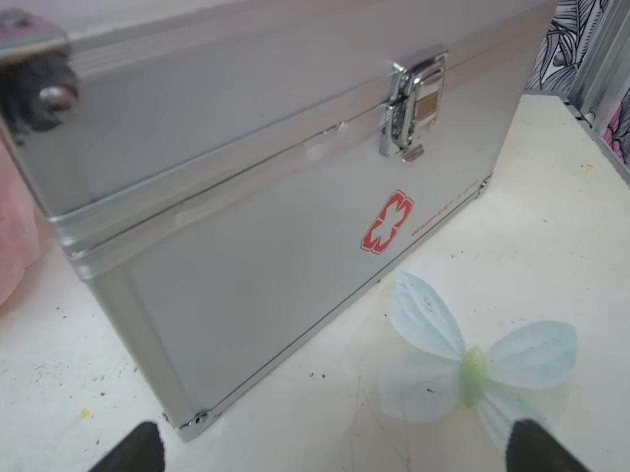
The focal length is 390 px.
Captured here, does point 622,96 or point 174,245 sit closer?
point 174,245

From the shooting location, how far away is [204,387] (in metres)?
0.165

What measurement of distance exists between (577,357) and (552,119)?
0.252 meters

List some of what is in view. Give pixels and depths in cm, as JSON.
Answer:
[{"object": "silver metal case", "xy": [242, 91], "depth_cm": 9.9}]

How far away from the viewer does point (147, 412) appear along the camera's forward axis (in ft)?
0.624

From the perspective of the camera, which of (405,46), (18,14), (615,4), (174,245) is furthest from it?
(615,4)

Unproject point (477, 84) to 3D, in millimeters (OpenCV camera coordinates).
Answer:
(81, -70, 187)

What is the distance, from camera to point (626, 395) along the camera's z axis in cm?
19.5

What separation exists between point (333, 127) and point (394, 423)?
0.133 m

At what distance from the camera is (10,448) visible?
7.15 inches

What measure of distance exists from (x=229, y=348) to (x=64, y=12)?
119mm

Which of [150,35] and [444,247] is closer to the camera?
[150,35]

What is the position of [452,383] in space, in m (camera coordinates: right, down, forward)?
(0.071, 0.070, 0.199)

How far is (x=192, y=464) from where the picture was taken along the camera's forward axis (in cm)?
17.6

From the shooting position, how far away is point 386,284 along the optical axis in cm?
23.8

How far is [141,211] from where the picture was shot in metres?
0.099

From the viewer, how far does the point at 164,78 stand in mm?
85

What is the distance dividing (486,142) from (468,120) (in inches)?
1.75
